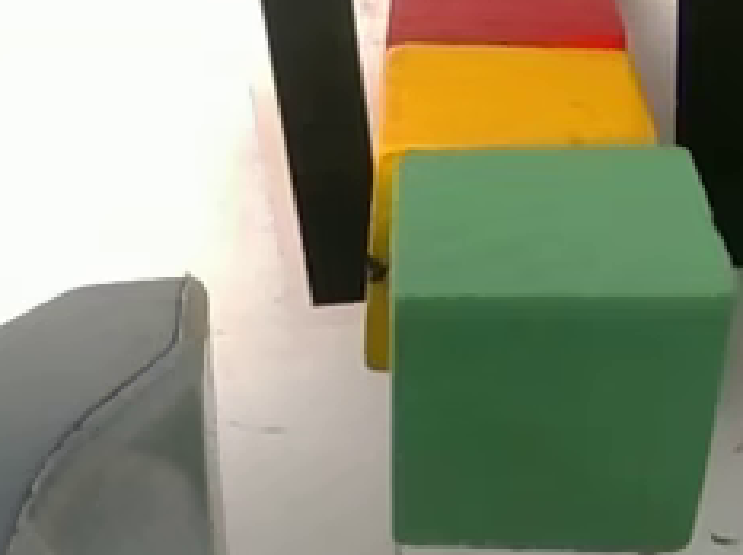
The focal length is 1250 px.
Measure longest side of the block located at 559,275.
Answer:
2 in
Report the depth value at the block located at 559,275.
Answer:
6 in
Does the block located at 559,275 stretch wider than 2.1 in?
Answer:
No
